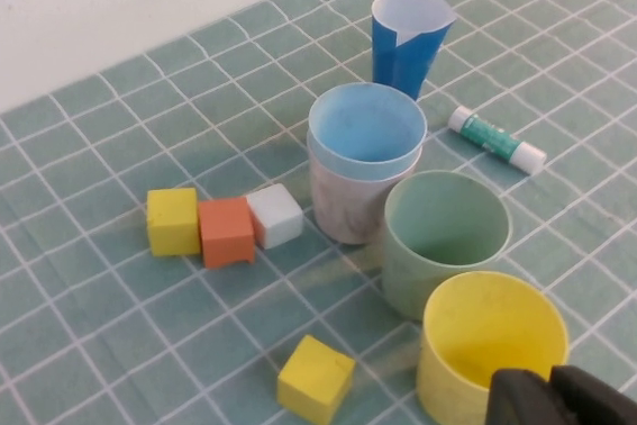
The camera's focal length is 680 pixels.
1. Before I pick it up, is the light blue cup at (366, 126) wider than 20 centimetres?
nope
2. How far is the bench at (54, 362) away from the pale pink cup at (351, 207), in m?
The direct distance between the bench at (54, 362) and the pale pink cup at (351, 207) works out to 0.221 metres.
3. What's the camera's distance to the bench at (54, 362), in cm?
The range from the camera to the bench at (54, 362) is 44.9 centimetres.
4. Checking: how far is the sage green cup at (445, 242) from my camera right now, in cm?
The sage green cup at (445, 242) lies at roughly 48.6 centimetres from the camera.
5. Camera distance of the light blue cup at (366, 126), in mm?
The camera sees the light blue cup at (366, 126) at a depth of 485 millimetres.
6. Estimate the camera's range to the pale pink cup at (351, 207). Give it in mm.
Measured from the camera, the pale pink cup at (351, 207) is 463 millimetres away.
